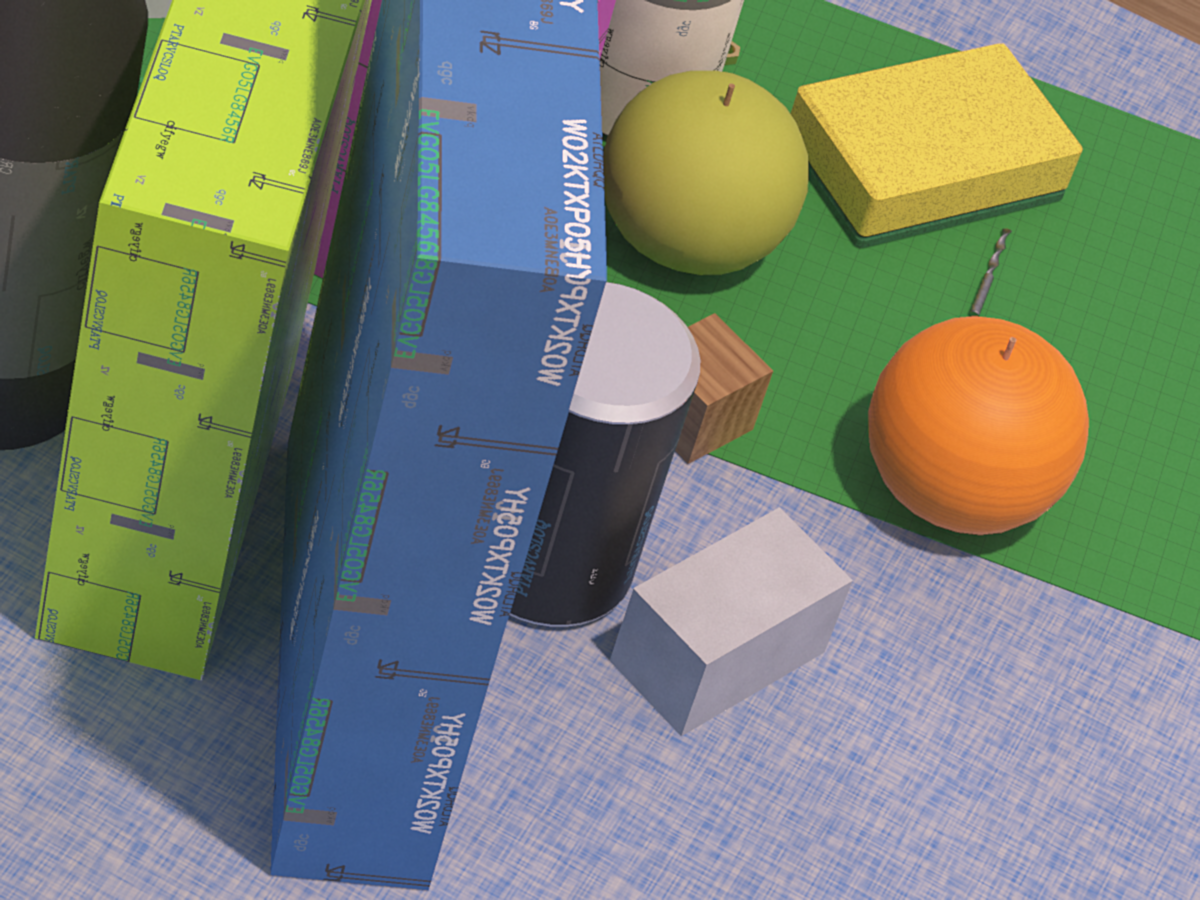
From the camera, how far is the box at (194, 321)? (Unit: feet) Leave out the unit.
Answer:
4.1
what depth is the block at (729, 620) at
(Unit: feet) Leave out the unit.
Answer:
4.6
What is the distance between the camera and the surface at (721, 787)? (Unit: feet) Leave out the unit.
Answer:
4.6
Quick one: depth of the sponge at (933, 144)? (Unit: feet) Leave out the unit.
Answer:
5.2
